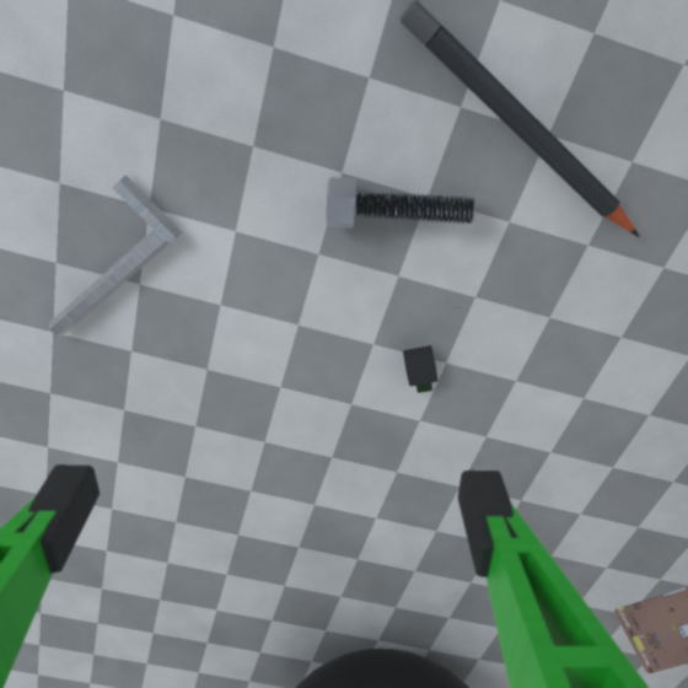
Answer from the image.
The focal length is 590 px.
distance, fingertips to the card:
41 cm
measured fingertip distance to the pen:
18 cm
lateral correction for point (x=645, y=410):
Right
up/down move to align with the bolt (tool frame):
Up 1 cm
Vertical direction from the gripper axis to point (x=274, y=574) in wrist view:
Down
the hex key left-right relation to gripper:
Left
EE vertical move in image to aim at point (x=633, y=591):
Down
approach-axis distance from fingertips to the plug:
16 cm
